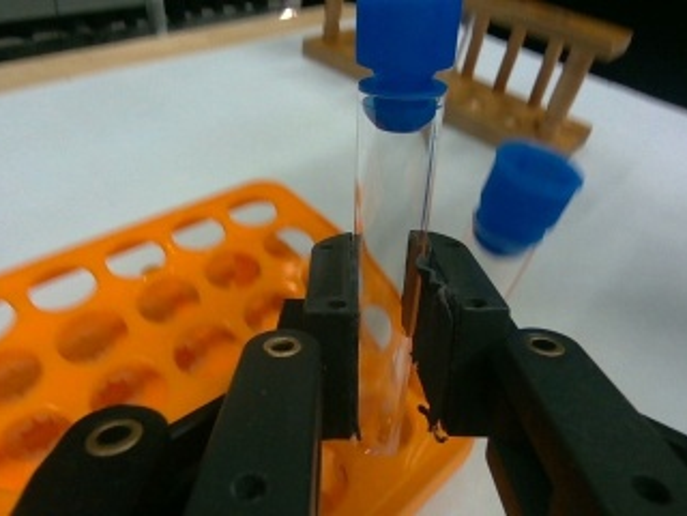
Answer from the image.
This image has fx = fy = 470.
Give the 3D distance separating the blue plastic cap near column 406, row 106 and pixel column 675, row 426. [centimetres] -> 20
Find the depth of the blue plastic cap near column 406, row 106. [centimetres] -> 6
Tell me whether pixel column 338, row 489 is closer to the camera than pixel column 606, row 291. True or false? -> True.
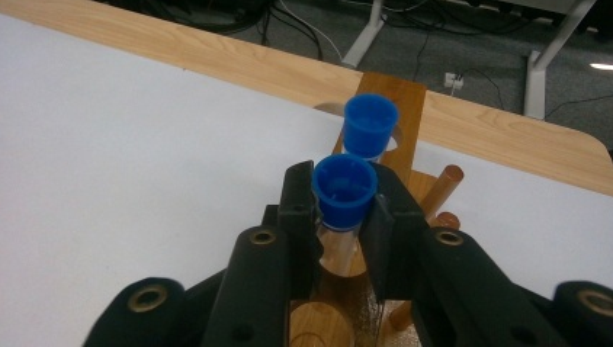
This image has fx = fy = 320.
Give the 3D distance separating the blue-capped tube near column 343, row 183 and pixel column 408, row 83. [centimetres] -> 10
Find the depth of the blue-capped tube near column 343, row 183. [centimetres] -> 10
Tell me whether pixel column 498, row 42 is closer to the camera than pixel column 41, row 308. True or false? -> False.
